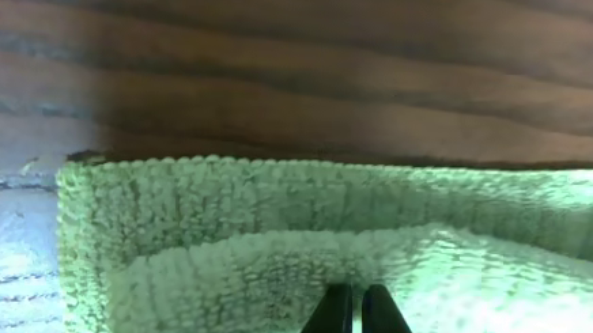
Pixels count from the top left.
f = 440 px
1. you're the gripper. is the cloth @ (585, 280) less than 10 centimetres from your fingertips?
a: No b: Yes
b
